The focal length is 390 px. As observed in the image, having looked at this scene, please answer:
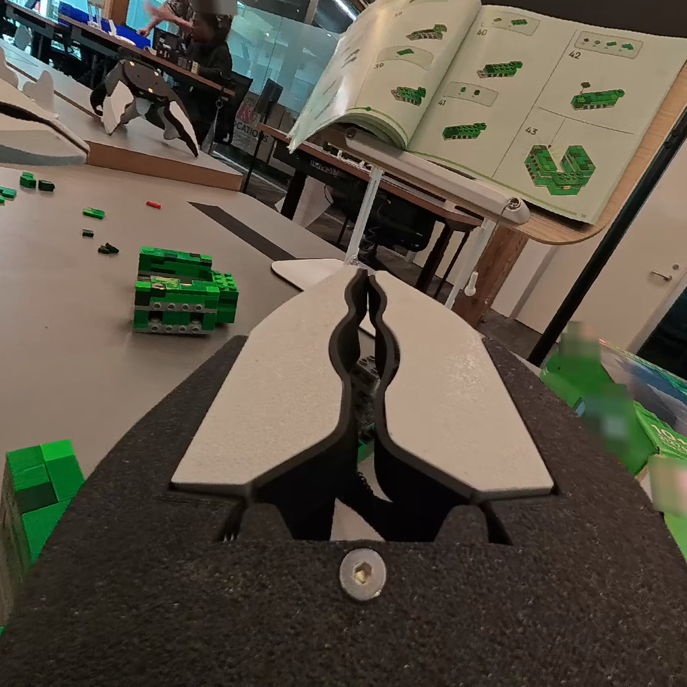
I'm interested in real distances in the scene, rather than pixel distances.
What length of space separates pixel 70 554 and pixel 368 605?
4.2cm

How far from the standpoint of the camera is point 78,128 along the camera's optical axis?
21.22 inches

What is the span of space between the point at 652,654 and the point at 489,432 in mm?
34

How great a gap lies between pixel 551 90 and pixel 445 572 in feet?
1.40

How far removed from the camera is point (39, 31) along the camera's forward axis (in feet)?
10.49

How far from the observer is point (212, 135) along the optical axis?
3152 millimetres

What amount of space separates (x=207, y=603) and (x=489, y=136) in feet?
1.32

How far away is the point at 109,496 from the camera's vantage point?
2.65 inches

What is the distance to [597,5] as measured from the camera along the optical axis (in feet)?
1.04

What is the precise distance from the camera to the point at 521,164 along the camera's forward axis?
0.34 meters

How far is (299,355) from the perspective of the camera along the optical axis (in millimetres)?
91

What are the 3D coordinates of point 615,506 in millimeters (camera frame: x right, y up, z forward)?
(43, -25, 61)

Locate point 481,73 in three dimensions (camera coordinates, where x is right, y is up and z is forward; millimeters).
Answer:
(138, 269, 352)

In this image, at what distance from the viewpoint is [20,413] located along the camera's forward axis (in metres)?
0.18

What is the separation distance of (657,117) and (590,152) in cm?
5.9

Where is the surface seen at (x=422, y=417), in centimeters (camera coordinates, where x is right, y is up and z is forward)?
(1.6, -1.3, 7.6)

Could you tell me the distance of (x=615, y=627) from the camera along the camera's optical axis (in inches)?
1.85
